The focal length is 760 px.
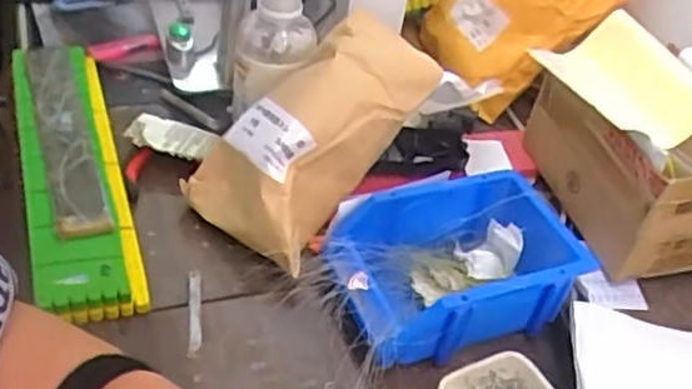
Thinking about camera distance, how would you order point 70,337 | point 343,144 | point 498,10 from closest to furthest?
point 70,337, point 343,144, point 498,10

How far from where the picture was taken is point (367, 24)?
2.193 feet

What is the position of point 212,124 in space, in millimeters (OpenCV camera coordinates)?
(-135, -71, 762)

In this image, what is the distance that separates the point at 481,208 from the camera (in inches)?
25.19

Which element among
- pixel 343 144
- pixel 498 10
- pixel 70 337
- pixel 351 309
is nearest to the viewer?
pixel 70 337

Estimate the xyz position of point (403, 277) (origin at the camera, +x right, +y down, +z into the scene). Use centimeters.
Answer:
(4.8, 6.8, 62.7)

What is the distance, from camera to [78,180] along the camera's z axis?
25.19 inches

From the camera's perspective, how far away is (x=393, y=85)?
64.5cm

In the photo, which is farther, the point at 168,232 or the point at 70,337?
the point at 168,232

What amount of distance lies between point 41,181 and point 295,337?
251 mm

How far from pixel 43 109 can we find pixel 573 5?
20.91 inches

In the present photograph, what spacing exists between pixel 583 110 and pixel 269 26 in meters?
0.29

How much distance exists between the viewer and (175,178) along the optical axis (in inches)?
26.99

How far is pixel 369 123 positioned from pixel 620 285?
0.890ft

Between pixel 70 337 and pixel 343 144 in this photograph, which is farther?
pixel 343 144

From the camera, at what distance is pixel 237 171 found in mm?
627

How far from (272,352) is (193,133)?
0.26 metres

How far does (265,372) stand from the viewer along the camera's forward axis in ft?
1.83

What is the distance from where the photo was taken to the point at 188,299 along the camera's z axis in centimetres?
59.3

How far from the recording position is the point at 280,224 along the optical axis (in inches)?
23.36

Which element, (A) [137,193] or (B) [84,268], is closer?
(B) [84,268]

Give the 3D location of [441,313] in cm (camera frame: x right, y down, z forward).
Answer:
(6.6, 8.3, 52.6)

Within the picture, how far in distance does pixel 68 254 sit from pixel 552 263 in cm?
37.8
